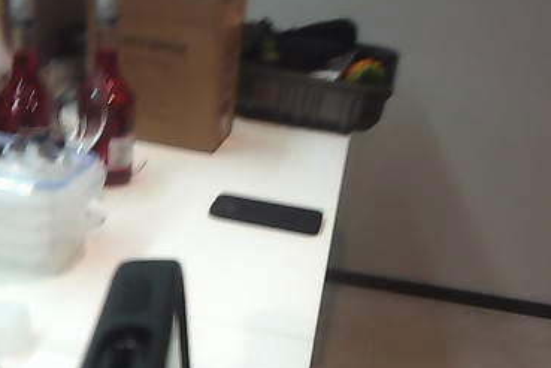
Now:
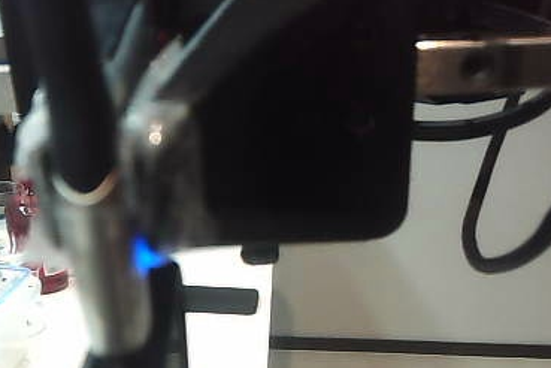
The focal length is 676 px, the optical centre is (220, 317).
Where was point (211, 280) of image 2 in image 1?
[277, 196]
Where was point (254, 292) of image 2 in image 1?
[318, 214]
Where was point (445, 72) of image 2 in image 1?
moved
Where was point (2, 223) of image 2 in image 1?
[73, 107]
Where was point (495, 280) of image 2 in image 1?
out of view
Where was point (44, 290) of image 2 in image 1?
[107, 182]
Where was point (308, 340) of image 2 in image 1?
[356, 277]
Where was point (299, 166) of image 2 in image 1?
moved
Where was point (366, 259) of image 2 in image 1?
[434, 200]
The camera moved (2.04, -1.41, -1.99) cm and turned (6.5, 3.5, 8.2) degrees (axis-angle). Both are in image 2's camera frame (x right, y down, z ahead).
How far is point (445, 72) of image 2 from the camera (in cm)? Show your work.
Same point in image 1: it moved, so can't triangulate
Estimated depth ~ 13.5 cm
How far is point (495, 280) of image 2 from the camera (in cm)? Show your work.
Same point in image 1: out of view, so can't triangulate
Estimated depth ~ 226.2 cm
